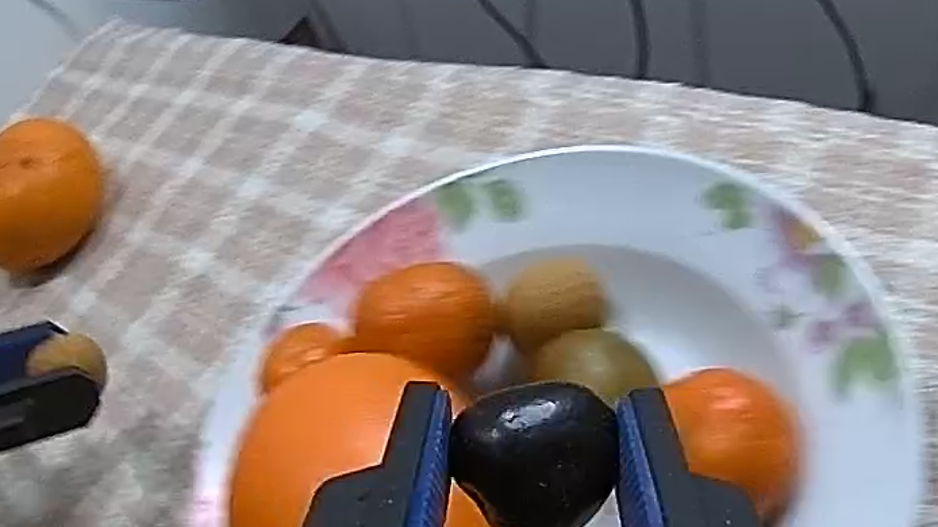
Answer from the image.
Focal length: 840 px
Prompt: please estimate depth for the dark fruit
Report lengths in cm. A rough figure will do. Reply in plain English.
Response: The dark fruit is at a depth of 11 cm.

